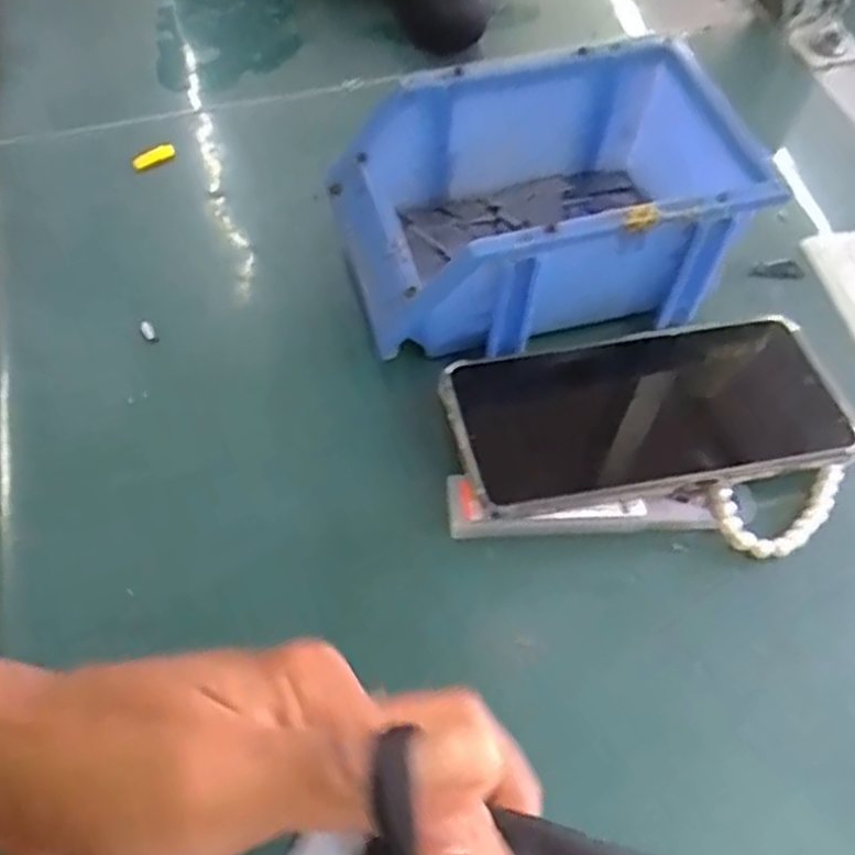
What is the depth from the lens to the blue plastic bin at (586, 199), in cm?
38.6
